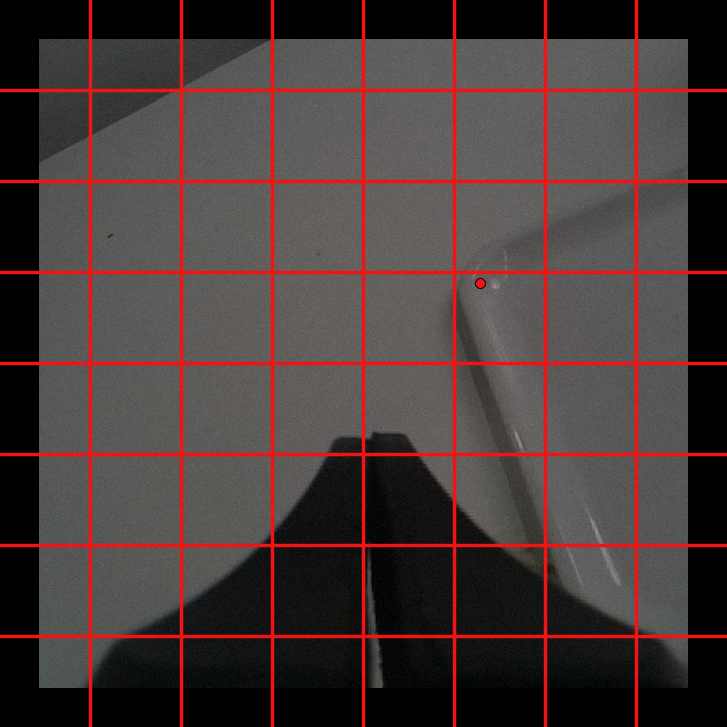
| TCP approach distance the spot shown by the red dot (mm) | 243 |
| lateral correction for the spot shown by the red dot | right |
